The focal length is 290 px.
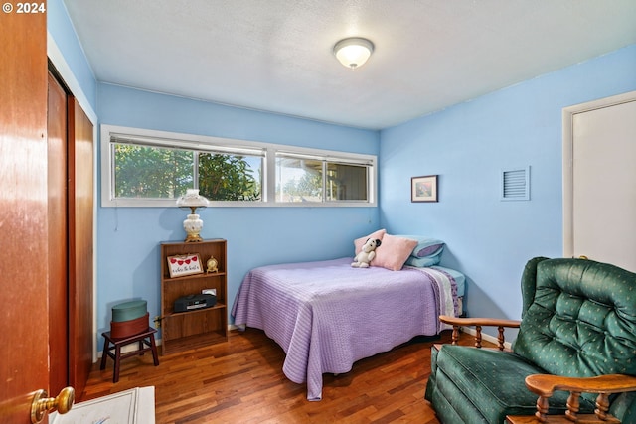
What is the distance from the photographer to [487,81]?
2.74 meters

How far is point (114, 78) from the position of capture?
8.74ft

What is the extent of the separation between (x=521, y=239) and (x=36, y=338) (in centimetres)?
331

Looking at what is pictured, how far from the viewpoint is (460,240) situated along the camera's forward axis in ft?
10.9

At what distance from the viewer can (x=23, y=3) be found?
606 millimetres

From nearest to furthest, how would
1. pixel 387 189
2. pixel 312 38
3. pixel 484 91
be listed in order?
pixel 312 38 → pixel 484 91 → pixel 387 189

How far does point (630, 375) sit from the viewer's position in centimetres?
135

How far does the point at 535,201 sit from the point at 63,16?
12.2 ft

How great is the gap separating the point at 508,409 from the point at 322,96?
2879 mm

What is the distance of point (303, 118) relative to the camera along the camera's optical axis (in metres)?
3.81

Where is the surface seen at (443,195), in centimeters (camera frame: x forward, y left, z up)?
(352, -151, 20)

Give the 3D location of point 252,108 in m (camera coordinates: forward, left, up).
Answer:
(3.43, 0.76, 1.21)

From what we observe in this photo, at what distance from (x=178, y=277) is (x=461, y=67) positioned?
3.16 m

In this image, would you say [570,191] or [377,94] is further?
[377,94]

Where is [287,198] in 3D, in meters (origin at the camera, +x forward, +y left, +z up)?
(3.78, 0.39, 0.18)

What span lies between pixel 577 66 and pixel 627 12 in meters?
0.65

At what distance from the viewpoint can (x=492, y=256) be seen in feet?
9.89

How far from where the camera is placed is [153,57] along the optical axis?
2301 millimetres

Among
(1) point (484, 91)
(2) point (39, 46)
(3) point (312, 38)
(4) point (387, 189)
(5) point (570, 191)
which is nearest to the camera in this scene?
(2) point (39, 46)

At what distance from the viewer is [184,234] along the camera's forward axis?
10.1 ft

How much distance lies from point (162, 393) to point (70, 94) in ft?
7.14

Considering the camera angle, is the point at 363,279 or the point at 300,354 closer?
the point at 300,354
